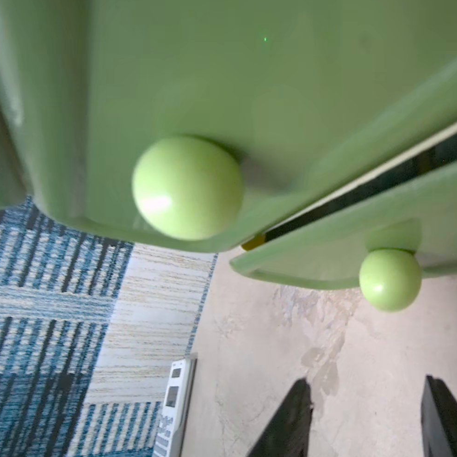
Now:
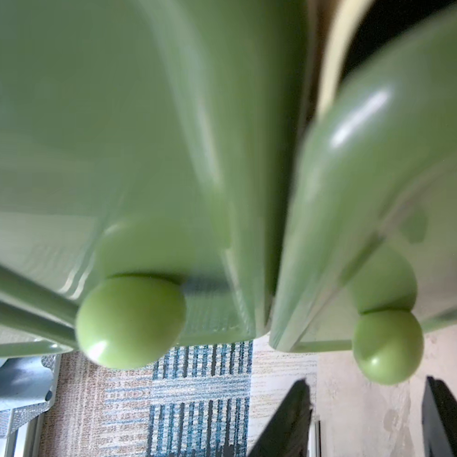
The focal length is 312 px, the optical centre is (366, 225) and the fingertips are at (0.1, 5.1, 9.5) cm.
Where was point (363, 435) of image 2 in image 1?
[267, 372]
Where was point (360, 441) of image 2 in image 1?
[262, 377]
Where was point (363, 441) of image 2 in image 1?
[266, 377]
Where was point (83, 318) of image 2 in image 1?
[144, 167]
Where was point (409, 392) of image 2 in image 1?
[345, 333]
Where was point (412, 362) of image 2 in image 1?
[409, 296]
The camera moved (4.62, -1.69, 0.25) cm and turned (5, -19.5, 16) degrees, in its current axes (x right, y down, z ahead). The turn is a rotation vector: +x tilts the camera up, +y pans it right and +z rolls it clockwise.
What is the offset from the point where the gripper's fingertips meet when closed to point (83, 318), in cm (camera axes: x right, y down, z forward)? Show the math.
In image 1: (144, 167)
Lens distortion: small
With the camera's turn undone = (144, 167) rotated by (-5, 19.5, -16) degrees = (274, 241)
Shift in x = 274 − 83 = 191 px
Pixels from centre = 274 − 366 = -92 px
Depth = (focal length × move right − pixels from centre × move ahead) / shift = (312 × 4.62 − (-92) × 0.25) / 191 = (1441.44 − (-23)) / 191 = 1464.44 / 191 = 7.7 cm
Right of the camera ≈ -7.1 cm
Down from the camera ≈ 2.1 cm
Offset = (right, down, depth) − fingertips = (-7.1, 2.1, 7.7) − (0.1, 5.1, 9.5) = (-7.2, -3.0, -1.8) cm
If I closed now, would that point be between the fingertips? no
